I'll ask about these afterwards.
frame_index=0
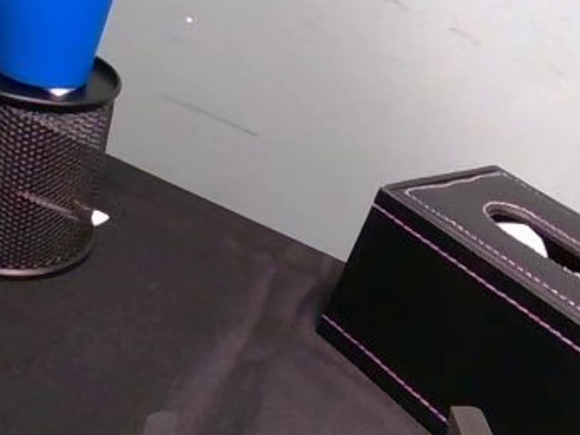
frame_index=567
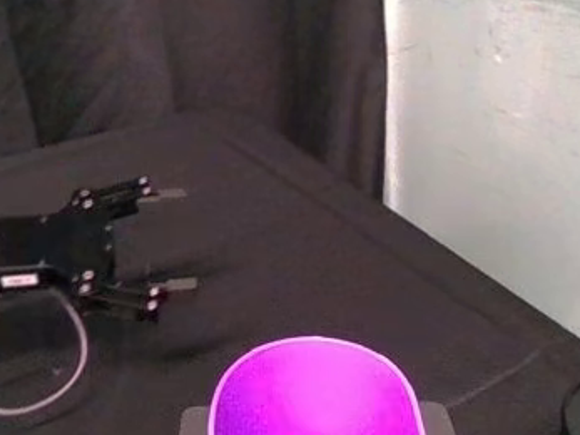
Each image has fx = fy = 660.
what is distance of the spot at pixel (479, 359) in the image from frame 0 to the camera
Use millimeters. 303 mm
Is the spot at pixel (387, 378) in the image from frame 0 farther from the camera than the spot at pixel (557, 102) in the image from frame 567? No
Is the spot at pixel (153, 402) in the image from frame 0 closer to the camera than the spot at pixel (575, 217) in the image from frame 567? Yes
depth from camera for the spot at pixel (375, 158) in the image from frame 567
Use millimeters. 1074 mm
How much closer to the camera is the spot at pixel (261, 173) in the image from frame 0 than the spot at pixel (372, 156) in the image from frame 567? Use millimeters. 345 mm
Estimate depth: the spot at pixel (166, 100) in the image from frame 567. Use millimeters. 897 mm
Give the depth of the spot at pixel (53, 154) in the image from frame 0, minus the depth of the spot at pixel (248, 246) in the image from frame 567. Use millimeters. -330 mm
